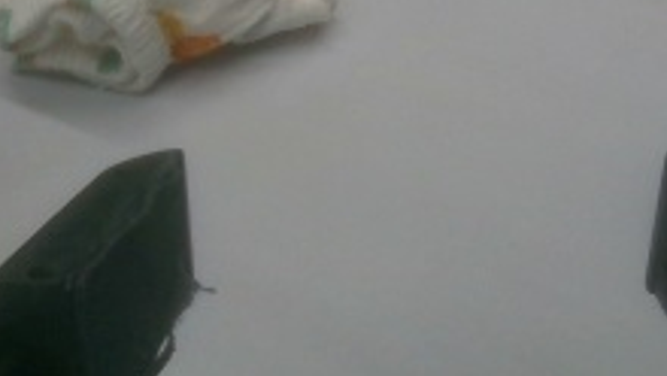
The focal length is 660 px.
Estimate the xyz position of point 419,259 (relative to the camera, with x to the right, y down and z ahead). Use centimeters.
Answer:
(2.9, 2.3, 21.6)

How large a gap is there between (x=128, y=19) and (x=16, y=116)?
0.060m

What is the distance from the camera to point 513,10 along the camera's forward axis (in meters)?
0.353

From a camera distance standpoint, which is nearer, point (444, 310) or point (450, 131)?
point (444, 310)

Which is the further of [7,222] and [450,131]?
[450,131]

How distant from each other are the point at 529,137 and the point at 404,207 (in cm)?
6.9

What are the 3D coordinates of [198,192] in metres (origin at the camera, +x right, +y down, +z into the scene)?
(-0.048, 0.001, 0.239)

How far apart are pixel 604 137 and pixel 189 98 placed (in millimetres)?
176

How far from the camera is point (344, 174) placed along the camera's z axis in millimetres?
248

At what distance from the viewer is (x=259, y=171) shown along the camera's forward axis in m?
0.248

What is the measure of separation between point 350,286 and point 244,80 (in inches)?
5.00

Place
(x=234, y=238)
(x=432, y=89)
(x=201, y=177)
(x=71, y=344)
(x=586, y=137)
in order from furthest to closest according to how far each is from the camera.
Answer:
(x=432, y=89)
(x=586, y=137)
(x=201, y=177)
(x=234, y=238)
(x=71, y=344)

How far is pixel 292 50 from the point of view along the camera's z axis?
0.317 m

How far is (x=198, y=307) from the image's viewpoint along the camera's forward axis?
201 millimetres

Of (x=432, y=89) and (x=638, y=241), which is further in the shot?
(x=432, y=89)

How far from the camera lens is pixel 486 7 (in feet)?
1.165

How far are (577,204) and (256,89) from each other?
0.470ft

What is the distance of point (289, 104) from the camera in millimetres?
282

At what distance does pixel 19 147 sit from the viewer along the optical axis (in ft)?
0.842

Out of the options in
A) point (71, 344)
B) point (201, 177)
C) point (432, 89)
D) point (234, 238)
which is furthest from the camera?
point (432, 89)

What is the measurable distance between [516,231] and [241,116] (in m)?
0.121

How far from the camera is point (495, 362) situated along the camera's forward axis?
0.188 metres

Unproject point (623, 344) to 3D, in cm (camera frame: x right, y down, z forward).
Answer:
(8.5, 4.6, 19.2)
